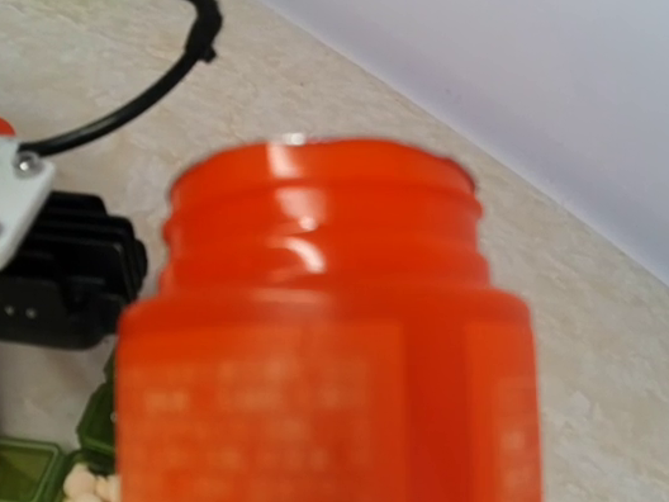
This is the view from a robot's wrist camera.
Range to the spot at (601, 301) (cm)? I'd say 45.1cm.
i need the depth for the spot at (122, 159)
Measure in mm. The depth is 381mm.
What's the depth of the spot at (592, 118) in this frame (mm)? 532mm, roughly.
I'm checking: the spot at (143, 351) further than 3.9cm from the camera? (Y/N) Y
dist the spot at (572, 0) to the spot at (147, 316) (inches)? Roughly 21.1in.
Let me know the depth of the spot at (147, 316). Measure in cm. Approximately 6.7cm.
